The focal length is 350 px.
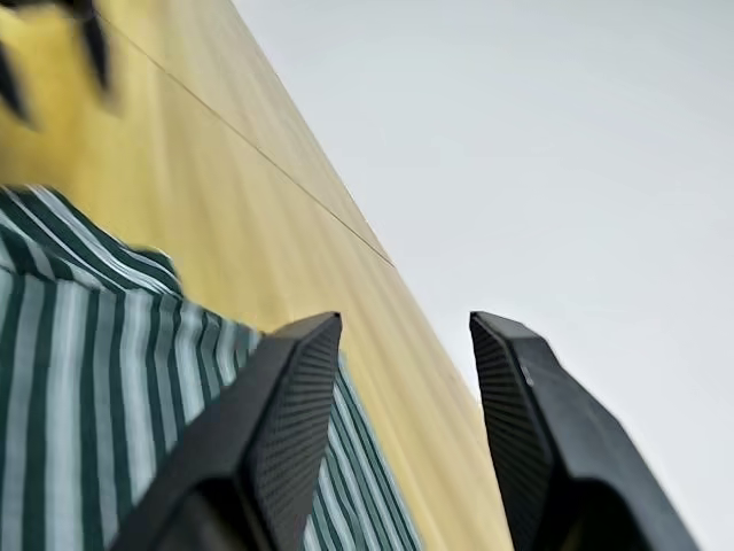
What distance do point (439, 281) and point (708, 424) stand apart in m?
0.483

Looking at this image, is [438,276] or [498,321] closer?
[498,321]

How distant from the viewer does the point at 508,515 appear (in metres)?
0.069

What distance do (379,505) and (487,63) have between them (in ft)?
2.740

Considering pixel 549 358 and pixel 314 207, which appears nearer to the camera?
pixel 549 358

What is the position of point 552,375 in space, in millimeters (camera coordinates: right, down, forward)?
(34, 15, 64)

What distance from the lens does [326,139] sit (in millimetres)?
847

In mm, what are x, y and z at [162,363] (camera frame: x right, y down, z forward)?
(-119, 40, 203)

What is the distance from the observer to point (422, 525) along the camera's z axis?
1.150 feet

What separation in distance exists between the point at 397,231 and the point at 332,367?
28.05 inches

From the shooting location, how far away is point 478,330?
3.38 inches

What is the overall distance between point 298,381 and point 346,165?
826mm

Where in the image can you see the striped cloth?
(102,379)

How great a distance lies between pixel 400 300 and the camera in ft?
2.391

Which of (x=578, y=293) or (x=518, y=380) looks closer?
(x=518, y=380)

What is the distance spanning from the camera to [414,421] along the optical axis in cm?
46.5

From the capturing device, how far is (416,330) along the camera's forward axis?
27.94 inches

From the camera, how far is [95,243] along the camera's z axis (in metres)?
0.211
